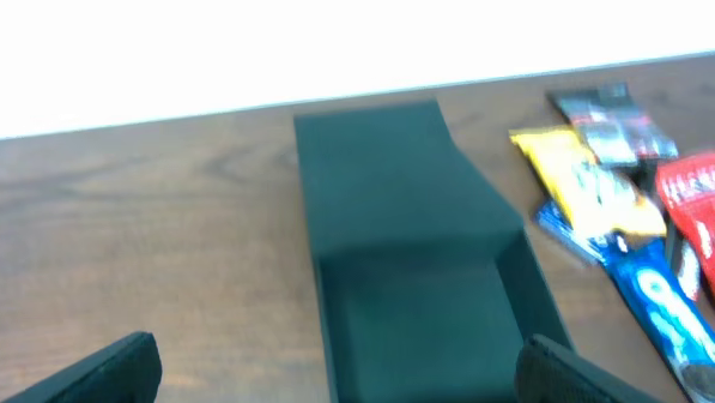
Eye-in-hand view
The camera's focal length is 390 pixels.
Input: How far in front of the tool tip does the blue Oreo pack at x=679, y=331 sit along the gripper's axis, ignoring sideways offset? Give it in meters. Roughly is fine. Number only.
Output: 0.20
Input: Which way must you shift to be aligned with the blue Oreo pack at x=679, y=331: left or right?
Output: right
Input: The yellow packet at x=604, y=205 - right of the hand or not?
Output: Yes.
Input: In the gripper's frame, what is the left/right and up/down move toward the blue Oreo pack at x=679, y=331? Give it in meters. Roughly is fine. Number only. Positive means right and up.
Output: (0.31, -0.18)
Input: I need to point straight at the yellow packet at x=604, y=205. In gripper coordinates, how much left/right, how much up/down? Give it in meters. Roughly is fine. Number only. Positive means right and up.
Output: (0.29, -0.10)
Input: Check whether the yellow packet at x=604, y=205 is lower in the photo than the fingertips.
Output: No.
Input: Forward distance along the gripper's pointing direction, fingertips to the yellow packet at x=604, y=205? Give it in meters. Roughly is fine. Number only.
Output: 0.30
